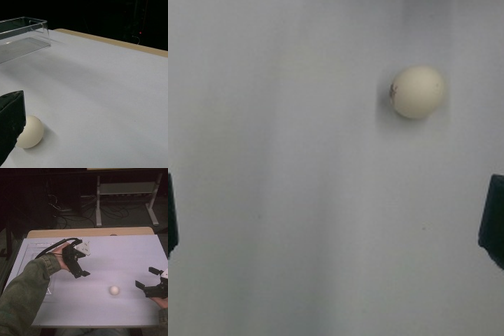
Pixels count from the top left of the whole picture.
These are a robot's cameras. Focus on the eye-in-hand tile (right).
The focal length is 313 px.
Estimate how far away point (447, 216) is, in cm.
23.3
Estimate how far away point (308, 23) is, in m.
0.303
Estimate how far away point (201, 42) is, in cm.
32.2
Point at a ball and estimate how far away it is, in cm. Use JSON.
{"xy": [418, 92], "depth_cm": 22.6}
